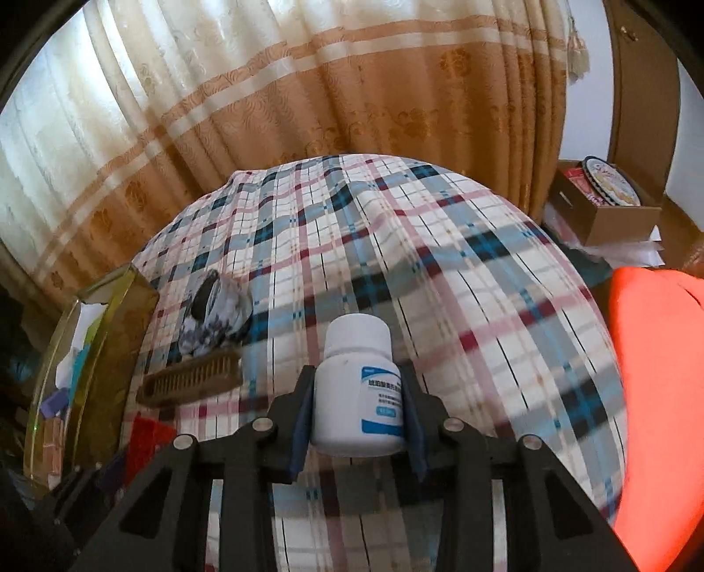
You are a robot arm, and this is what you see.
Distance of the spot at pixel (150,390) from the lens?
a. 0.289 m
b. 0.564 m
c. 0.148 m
c. 0.148 m
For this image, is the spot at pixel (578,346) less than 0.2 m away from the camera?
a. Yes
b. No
a. Yes
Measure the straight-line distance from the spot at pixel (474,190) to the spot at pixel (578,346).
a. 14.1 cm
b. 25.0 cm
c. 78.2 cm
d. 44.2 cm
a. 14.1 cm
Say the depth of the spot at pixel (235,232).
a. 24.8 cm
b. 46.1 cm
a. 24.8 cm
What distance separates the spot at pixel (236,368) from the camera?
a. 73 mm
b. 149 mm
b. 149 mm
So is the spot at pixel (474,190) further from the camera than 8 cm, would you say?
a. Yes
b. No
a. Yes
